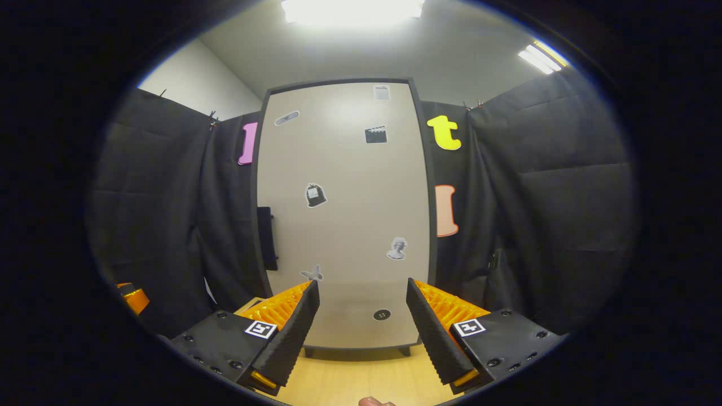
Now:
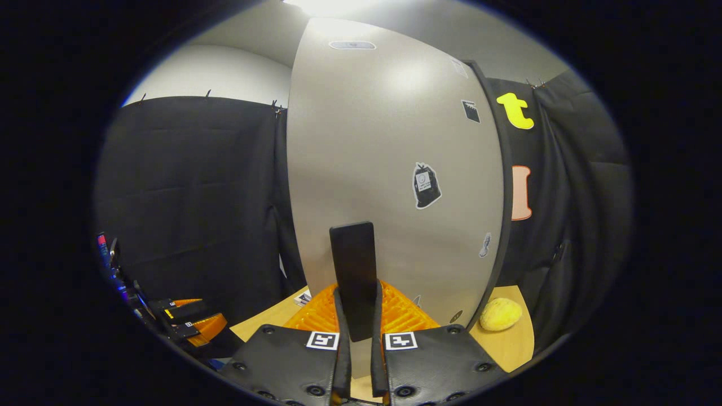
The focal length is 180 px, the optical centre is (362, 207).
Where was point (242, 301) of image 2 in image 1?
[179, 326]
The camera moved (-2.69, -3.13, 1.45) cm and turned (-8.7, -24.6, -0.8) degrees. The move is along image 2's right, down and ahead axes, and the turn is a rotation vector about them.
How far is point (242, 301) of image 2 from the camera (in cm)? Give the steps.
Same point in image 1: (179, 326)
Lens distortion: too large to triangulate
Depth ~ 95.4 cm
